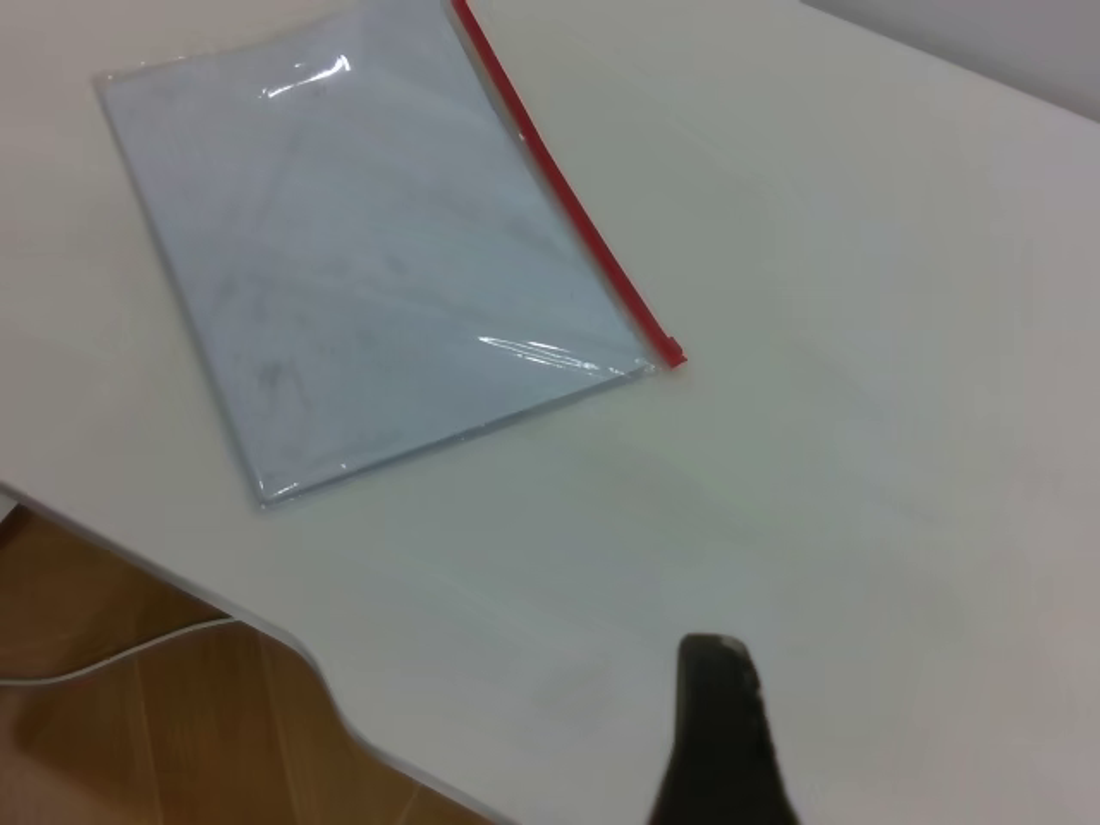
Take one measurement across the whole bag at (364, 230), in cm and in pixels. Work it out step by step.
Real size ≈ 22.2 cm
Edge pixels: (181, 304), (532, 164)
Size in pixels = √((532 - 181)² + (304 - 164)²) = 378 px
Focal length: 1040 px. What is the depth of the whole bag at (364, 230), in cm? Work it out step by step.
Distance = focal length · real size / size in pixels = 1040 · 22.2 / 378 = 61.1 cm
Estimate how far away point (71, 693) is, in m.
1.243
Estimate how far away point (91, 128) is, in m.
0.614
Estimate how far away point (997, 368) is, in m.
0.592
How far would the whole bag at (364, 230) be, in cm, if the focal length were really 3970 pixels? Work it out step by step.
Distance = focal length · real size / size in pixels = 3970 · 22.2 / 378 = 233.2 cm
